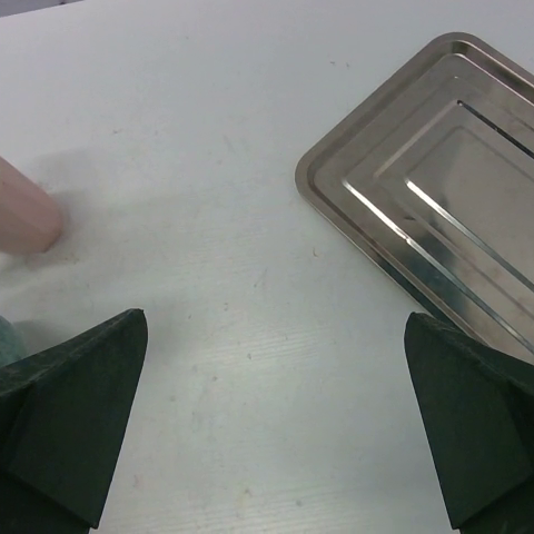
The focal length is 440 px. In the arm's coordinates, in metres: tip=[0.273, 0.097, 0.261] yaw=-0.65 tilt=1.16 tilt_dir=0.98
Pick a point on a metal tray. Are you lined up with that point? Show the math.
Metal tray: at (492, 195)
Where the gripper would land if lowered vertically: (317, 368)
Gap right in the picture: about 0.176 m
Gap up in the picture: about 0.164 m
Picture right, in the arm's axes = (cos(yaw), sin(yaw)) = (cos(-0.65), sin(-0.65)) = (0.796, -0.605)
Picture up, in the arm's axes = (-sin(yaw), cos(yaw)) = (0.605, 0.796)
Move = gap right * picture right + gap up * picture up = 0.176 * (0.796, -0.605) + 0.164 * (0.605, 0.796) = (0.239, 0.024) m
Goal = tip + move = (0.273, 0.097) + (0.239, 0.024) = (0.512, 0.121) m
Distance to move = sqrt(0.239^2 + 0.024^2) = 0.240 m
Lined up (within 0.02 m)? 0.240 >= 0.02, so no
